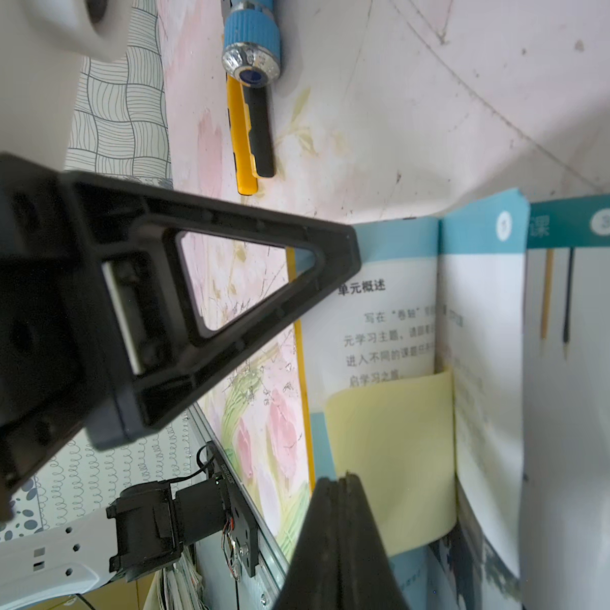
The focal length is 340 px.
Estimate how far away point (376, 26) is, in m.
0.159
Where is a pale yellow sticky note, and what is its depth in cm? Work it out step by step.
Position in the image: (387, 422)
Opposite edges: (385, 383), (412, 548)
Apparent size = √((412 − 385)² + (548 − 383)²) = 167 px
True size ≈ 6.0 cm
Distance = focal length × true size / apparent size = 340 × 6.0 / 167 = 12.2 cm
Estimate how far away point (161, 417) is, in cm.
9.7
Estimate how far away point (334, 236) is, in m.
0.120
